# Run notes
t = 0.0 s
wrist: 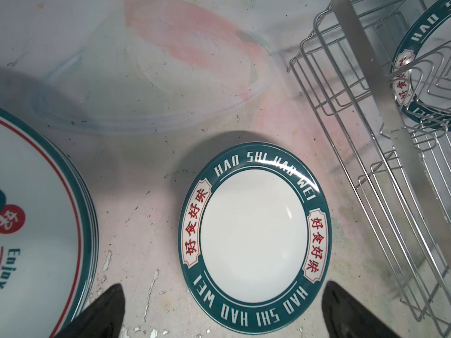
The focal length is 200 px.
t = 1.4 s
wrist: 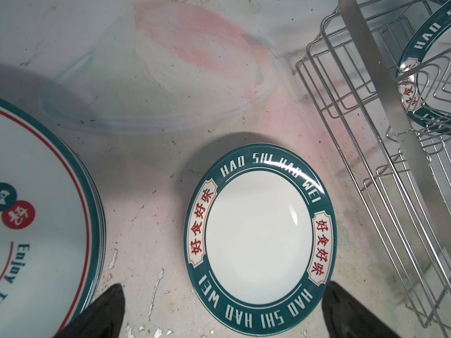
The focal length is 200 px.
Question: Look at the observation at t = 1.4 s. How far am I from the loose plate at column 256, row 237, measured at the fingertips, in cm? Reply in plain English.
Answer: Looks like 14.4 centimeters.

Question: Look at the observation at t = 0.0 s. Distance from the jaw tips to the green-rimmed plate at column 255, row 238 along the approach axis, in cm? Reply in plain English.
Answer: Approx. 11.5 centimeters.

